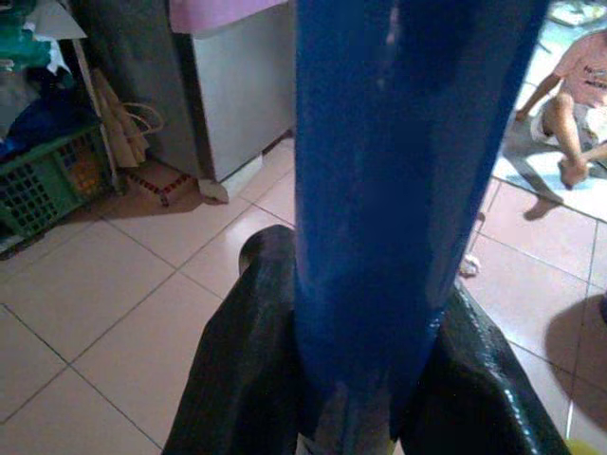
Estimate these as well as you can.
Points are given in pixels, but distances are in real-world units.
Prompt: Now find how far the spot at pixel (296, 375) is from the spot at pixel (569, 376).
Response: 94.8 centimeters.

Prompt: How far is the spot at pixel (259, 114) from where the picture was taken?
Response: 101.1 centimeters.

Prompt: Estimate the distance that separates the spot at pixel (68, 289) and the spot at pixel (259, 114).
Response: 62.6 centimeters.

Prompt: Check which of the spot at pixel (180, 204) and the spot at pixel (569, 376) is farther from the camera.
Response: The spot at pixel (180, 204).

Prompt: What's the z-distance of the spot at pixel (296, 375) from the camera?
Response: 6.2 centimeters.

